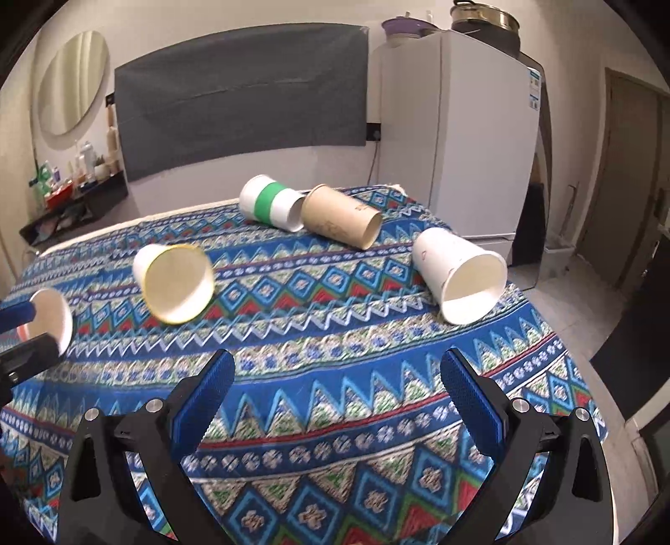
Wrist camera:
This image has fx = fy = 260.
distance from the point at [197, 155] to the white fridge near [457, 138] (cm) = 101
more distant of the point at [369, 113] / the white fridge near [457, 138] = point at [369, 113]
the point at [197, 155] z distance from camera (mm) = 917
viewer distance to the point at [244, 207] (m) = 0.36
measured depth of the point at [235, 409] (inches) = 6
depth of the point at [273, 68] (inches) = 30
